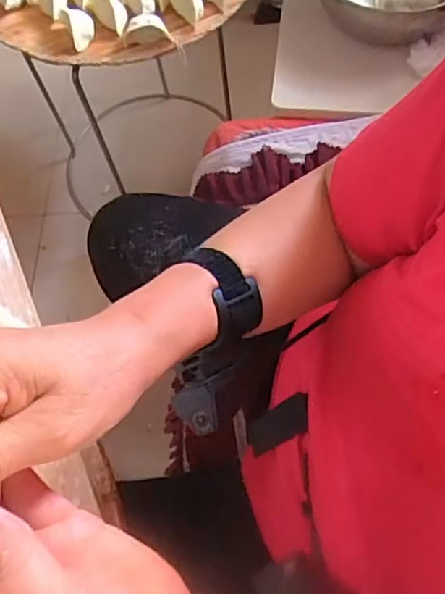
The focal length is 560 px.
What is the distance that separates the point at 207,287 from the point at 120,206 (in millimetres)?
321

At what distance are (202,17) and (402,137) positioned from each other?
0.53 metres

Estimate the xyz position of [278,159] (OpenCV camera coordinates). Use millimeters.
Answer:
(70, -172, 695)

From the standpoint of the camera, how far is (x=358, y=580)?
1.093 ft

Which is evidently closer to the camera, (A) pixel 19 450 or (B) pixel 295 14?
(A) pixel 19 450

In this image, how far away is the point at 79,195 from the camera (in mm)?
1196

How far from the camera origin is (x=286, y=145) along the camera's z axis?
27.43 inches

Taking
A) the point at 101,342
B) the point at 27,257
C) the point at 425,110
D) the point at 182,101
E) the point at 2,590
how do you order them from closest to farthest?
the point at 2,590
the point at 101,342
the point at 425,110
the point at 27,257
the point at 182,101

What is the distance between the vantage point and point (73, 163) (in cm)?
117.0

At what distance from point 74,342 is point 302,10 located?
0.73m

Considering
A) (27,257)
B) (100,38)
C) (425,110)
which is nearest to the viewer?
(425,110)

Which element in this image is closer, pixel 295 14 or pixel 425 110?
pixel 425 110

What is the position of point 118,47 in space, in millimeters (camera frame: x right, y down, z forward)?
(-135, -325, 734)

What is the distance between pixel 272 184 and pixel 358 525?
0.45m

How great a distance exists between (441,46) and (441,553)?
0.69m

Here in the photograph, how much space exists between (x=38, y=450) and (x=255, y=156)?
53.0 centimetres

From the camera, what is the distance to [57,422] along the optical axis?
23.9 centimetres

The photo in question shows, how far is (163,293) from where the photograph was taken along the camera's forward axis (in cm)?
31.0

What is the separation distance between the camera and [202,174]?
2.351 ft

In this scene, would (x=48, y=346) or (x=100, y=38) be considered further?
(x=100, y=38)

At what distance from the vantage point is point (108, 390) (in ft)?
0.83

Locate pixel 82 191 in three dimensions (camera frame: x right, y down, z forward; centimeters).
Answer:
(-29.0, -22.0, 119.0)

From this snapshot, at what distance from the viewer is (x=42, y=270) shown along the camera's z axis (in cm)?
112.9
